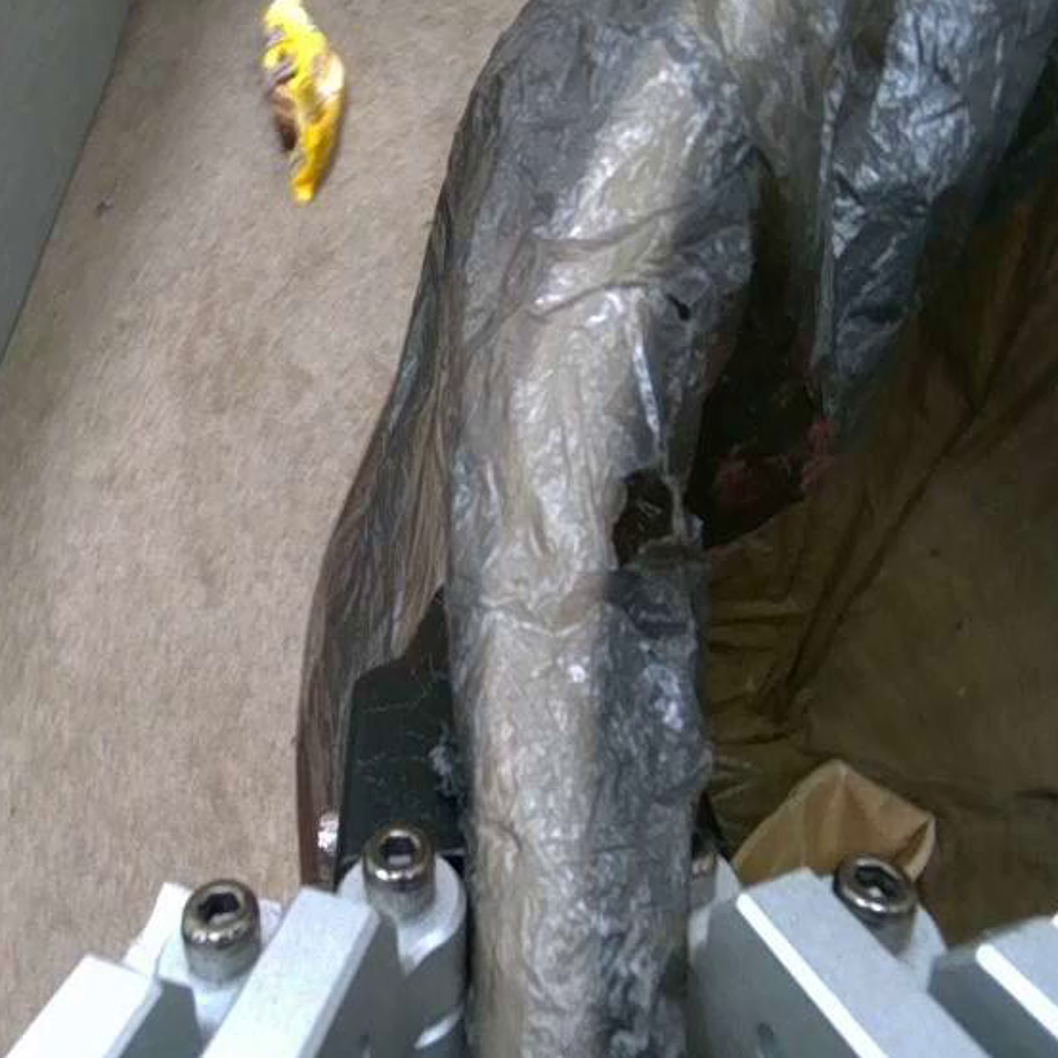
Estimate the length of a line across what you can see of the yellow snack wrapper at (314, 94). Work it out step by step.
Actual span ≈ 6.4 cm
Endpoints: (273, 105), (343, 88)
Apparent span = √((343 - 273)² + (105 - 88)²) = 72 px
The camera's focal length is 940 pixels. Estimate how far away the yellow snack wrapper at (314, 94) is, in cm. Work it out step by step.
Depth = focal length · actual span / apparent span = 940 · 6.4 / 72 = 83.6 cm
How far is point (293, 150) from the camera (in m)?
0.833
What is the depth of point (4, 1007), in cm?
49.6
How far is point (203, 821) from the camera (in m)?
0.539
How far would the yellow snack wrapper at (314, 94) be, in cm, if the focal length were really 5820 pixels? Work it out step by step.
Depth = focal length · actual span / apparent span = 5820 · 6.4 / 72 = 517.3 cm
